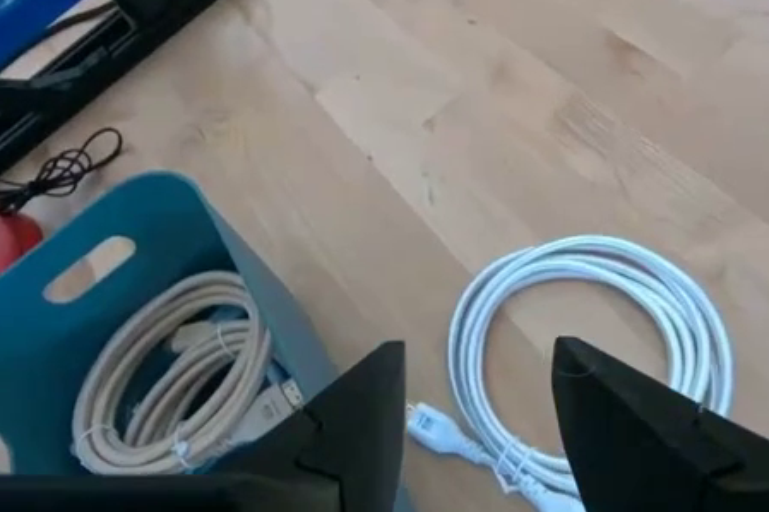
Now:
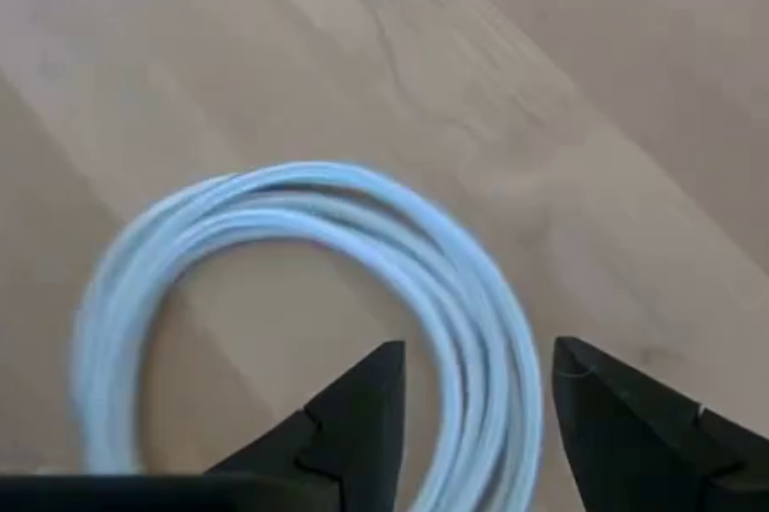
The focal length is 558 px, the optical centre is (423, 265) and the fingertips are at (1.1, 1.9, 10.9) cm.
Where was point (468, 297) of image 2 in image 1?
[682, 305]
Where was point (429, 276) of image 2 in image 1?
[657, 295]
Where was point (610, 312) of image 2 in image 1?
out of view
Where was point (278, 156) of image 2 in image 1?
[563, 236]
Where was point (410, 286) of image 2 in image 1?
[647, 300]
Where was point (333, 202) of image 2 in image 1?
[599, 258]
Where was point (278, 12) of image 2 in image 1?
[557, 167]
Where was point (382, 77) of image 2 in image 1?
[620, 198]
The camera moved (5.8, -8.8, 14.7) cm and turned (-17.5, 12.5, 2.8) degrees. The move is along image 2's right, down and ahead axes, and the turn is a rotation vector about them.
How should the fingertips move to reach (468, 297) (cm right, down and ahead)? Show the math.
In image 1: (682, 305)
Lens distortion: small
With the camera's turn undone = (682, 305) rotated by (17.5, -12.5, -2.8) degrees = (547, 125)
Disparity in y = 125 − 297 = -172 px
Pixels from centre = 125 − 265 = -140 px
Depth = (focal length × move down − pixels from centre × move ahead) / disparity = (558 × (-8.8) − (-140) × 14.7) / (-172) = (-4910.4 − (-2058)) / (-172) = -2852.4 / (-172) = 16.6 cm
Right of the camera = (x − centre x) × depth / focal length = (468 − 423) × 16.6 / 558 = 1.3 cm
Down from the camera = (y − centre y) × depth / focal length = (297 − 265) × 16.6 / 558 = 1.0 cm
Offset = (right, down, depth) − fingertips = (1.3, 1.0, 16.6) − (1.1, 1.9, 10.9) = (0.2, -0.9, 5.7) cm
Between the fingers? no
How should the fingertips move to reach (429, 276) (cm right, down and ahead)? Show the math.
In image 1: (657, 295)
Lens distortion: small
With the camera's turn undone = (657, 295) rotated by (17.5, -12.5, -2.8) degrees = (525, 116)
Disparity in y = 116 − 276 = -160 px
Pixels from centre = 116 − 265 = -149 px
Depth = (focal length × move down − pixels from centre × move ahead) / disparity = (558 × (-8.8) − (-149) × 14.7) / (-160) = (-4910.4 − (-2190.3)) / (-160) = -2720.1 / (-160) = 17.0 cm
Right of the camera = (x − centre x) × depth / focal length = (429 − 423) × 17.0 / 558 = 0.2 cm
Down from the camera = (y − centre y) × depth / focal length = (276 − 265) × 17.0 / 558 = 0.3 cm
Offset = (right, down, depth) − fingertips = (0.2, 0.3, 17.0) − (1.1, 1.9, 10.9) = (-0.9, -1.6, 6.1) cm
Between the fingers? no
